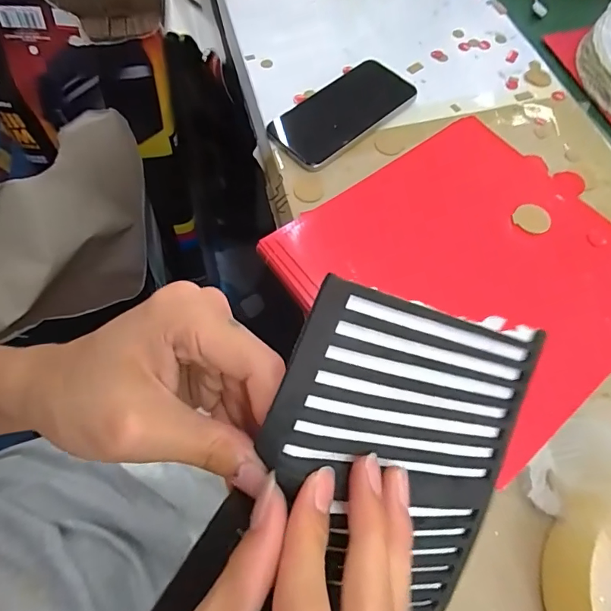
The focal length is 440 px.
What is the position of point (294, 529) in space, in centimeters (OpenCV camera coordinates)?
(-0.3, 7.3, 15.4)

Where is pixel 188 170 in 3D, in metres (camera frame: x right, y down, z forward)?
(-0.302, -0.356, 1.147)

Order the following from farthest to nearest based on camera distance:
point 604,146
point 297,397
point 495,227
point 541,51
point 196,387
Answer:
point 541,51 → point 604,146 → point 495,227 → point 196,387 → point 297,397

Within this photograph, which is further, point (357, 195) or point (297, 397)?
point (357, 195)

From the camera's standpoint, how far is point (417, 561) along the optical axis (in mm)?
207

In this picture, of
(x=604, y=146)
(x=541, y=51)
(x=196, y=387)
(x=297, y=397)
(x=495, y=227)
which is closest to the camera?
(x=297, y=397)

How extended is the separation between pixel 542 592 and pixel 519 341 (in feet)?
0.61

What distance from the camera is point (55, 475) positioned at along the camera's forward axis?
43.5cm

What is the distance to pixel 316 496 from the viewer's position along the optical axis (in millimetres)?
160

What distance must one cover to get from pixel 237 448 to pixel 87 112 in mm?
549

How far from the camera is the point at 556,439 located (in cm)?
31.1

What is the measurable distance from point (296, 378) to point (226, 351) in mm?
32

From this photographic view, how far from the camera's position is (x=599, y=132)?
45.0 cm

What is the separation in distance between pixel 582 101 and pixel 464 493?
47.4 cm

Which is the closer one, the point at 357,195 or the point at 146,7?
the point at 357,195

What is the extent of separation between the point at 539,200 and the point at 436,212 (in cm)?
8.7

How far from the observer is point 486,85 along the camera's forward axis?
0.47 metres

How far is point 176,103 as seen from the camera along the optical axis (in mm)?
1000

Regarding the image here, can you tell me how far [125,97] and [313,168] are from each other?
291 mm

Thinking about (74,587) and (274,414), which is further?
(74,587)

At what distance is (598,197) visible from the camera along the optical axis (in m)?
0.40

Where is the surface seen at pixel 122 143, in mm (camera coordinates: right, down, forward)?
(-253, -228, 614)

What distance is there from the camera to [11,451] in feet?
1.49
